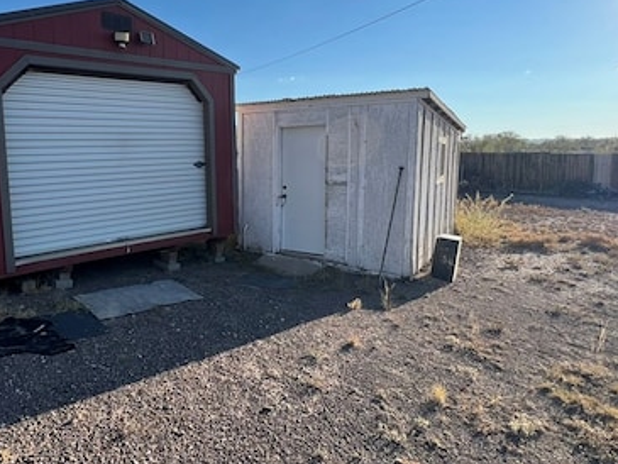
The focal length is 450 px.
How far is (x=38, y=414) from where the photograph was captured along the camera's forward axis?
2796 mm

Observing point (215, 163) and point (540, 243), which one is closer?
point (215, 163)

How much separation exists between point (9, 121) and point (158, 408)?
145 inches

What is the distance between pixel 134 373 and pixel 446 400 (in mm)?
2318

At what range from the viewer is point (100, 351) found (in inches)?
148

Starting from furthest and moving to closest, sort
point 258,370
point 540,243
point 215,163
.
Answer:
1. point 540,243
2. point 215,163
3. point 258,370

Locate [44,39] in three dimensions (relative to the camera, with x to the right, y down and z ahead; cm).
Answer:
(-303, -221, 451)

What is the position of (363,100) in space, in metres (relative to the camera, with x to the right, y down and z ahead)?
(0.70, -1.86, 6.35)

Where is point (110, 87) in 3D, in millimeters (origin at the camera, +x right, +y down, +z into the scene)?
(-2590, -1891, 5324)

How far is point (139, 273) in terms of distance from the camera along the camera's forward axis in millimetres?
6188

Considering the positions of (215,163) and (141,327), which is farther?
(215,163)

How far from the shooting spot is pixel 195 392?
3.29m

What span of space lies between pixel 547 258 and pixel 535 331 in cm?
376

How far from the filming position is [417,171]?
6378mm

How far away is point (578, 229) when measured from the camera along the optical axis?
11132 millimetres

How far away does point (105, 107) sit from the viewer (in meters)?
5.31

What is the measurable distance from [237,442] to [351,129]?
481 centimetres

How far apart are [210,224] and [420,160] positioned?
315cm

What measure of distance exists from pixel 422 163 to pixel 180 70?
3.63 meters

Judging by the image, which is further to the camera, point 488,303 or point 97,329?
point 488,303

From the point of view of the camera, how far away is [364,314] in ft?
17.3

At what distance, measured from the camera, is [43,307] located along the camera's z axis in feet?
15.0

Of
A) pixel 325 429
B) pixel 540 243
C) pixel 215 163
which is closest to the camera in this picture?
pixel 325 429
